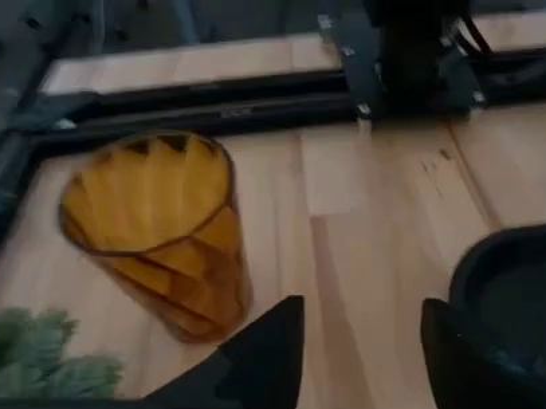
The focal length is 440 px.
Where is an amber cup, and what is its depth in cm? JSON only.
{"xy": [154, 262], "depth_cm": 19.6}
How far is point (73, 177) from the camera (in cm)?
22.1
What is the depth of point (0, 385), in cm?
15.4
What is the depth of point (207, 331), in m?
0.267
